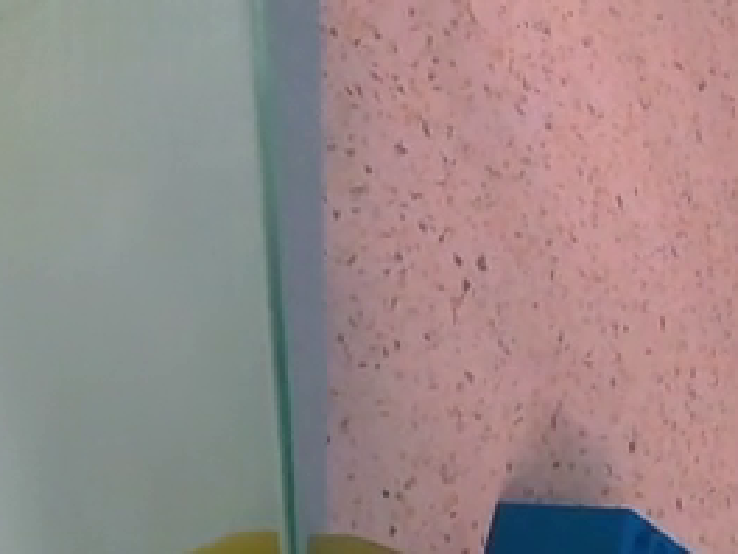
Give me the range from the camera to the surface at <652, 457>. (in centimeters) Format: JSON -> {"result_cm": 33.0}
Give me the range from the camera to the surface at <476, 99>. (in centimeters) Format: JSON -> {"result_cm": 29.3}
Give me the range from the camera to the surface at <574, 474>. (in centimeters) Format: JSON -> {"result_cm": 30.2}
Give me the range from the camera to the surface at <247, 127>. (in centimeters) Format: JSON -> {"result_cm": 13.7}
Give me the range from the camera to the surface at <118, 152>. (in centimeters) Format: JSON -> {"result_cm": 14.2}
